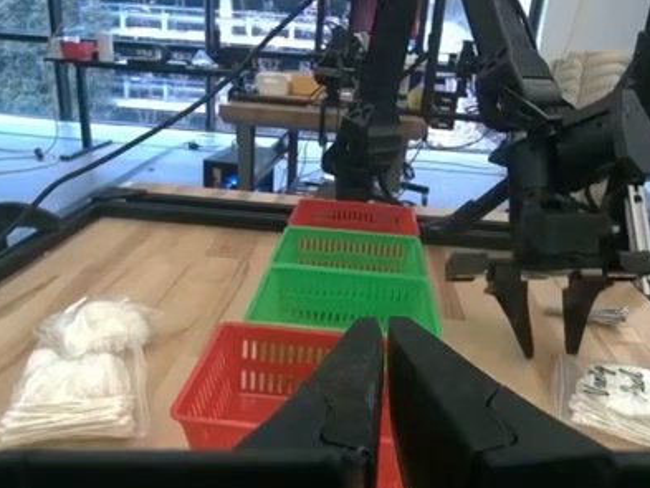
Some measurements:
| the spot at pixel column 301, row 106 range from camera | 202.6 cm |
| camera range to the spot at pixel column 305, row 205 | 67.8 cm |
| the spot at pixel column 548, row 419 distance from lens | 6.3 cm |
| the spot at pixel column 409, row 113 depth value | 206.2 cm |
| depth of the spot at pixel column 260, row 200 | 86.9 cm |
| estimated depth of the spot at pixel column 397, row 48 | 64.3 cm |
| the spot at pixel column 162, row 424 depth (from camera) | 38.2 cm |
